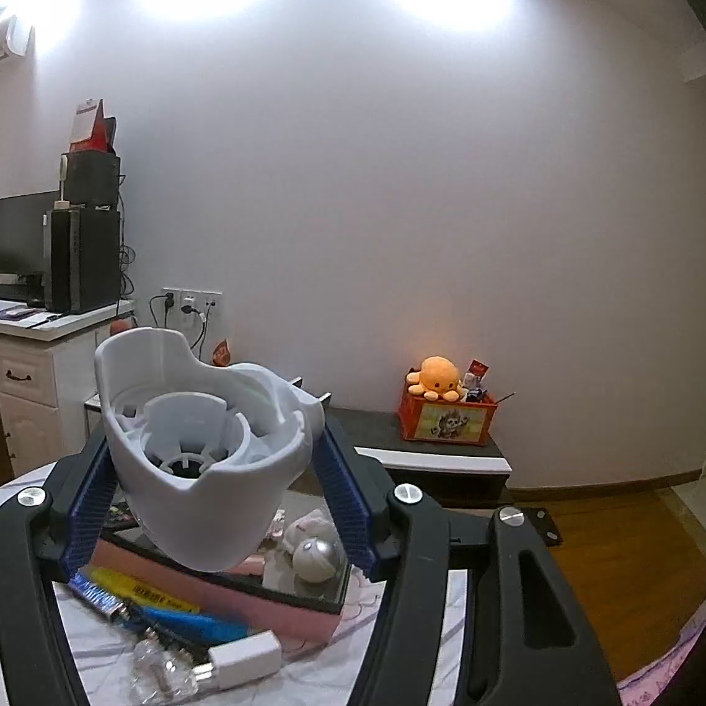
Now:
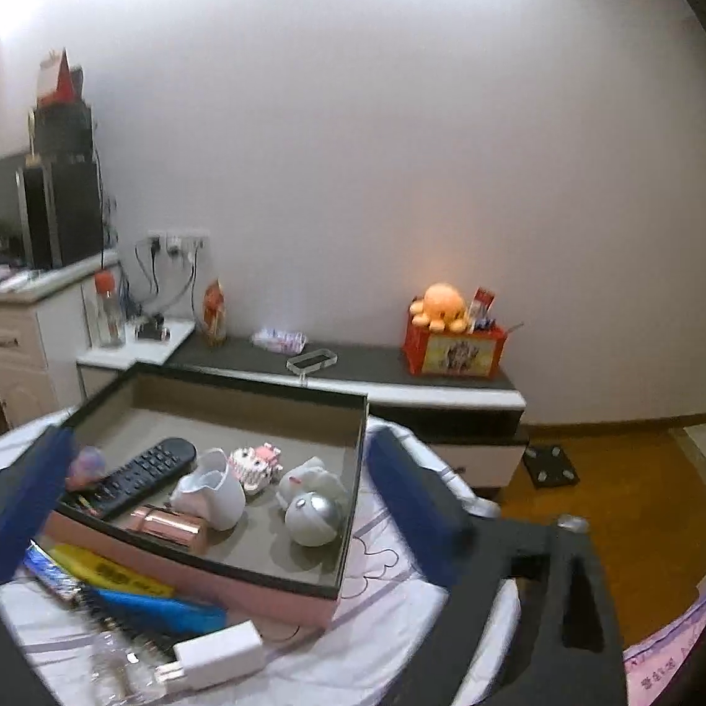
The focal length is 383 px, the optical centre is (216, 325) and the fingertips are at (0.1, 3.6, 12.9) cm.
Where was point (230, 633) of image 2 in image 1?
[252, 640]
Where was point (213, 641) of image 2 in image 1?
[239, 646]
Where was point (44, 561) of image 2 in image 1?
[86, 582]
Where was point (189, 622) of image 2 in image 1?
[217, 631]
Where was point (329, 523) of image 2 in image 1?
[330, 562]
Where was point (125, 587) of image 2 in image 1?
[160, 605]
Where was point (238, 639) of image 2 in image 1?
[259, 644]
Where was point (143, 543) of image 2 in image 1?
[175, 565]
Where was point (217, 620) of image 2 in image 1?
[241, 631]
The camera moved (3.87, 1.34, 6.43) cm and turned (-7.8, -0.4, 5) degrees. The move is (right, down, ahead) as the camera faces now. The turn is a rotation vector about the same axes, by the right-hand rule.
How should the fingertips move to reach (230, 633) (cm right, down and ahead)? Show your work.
In image 1: (252, 640)
Lens distortion: too large to triangulate
Estimated depth: about 17.0 cm
Right of the camera: about 0.8 cm
Down from the camera: about 18.1 cm
Offset = (right, down, depth) - fingertips = (0.8, 18.1, 17.0) - (0.1, 3.6, 12.9) = (0.7, 14.5, 4.1) cm
Would closing now pinch that exact spot? no
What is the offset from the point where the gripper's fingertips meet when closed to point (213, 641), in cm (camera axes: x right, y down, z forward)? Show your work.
In image 1: (239, 646)
Lens distortion: too large to triangulate
Estimated depth: about 16.5 cm
Right of the camera: about -0.2 cm
Down from the camera: about 18.3 cm
Offset = (right, down, depth) - fingertips = (-0.2, 18.3, 16.5) - (0.1, 3.6, 12.9) = (-0.3, 14.7, 3.6) cm
Would closing now pinch that exact spot? no
